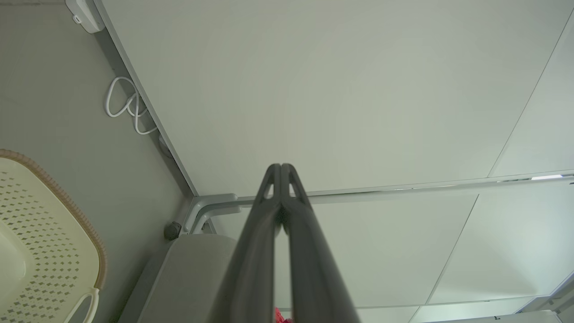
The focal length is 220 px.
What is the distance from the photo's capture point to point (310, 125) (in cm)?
72.0

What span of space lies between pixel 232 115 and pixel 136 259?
523 mm

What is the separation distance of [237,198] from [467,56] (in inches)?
35.72

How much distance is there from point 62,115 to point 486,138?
124.8 cm

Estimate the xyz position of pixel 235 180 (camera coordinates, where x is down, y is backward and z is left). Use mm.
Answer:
(102, -859, 204)

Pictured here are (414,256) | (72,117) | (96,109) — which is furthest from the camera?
(414,256)

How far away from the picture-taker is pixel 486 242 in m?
1.019

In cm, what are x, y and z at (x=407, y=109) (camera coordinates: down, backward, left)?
(-14.1, -68.5, -37.8)

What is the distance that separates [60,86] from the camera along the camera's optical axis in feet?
1.590

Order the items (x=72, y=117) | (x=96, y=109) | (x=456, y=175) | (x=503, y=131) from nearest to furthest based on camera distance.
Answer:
1. (x=72, y=117)
2. (x=96, y=109)
3. (x=503, y=131)
4. (x=456, y=175)

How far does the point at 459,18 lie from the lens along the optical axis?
1.769ft

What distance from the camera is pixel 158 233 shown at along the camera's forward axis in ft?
2.461

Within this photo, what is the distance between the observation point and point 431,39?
1.869 feet

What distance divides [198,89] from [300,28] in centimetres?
33.8

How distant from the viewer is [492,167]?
816 mm

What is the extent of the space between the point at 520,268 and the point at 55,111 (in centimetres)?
210.6

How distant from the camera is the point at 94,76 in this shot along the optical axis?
22.78 inches

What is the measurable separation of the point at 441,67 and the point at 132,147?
96.5 cm

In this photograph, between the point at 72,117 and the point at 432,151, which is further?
the point at 432,151

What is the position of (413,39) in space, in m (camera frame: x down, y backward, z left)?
(-0.306, -0.571, -0.335)

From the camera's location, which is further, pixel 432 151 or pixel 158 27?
pixel 432 151

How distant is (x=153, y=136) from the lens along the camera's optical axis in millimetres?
787
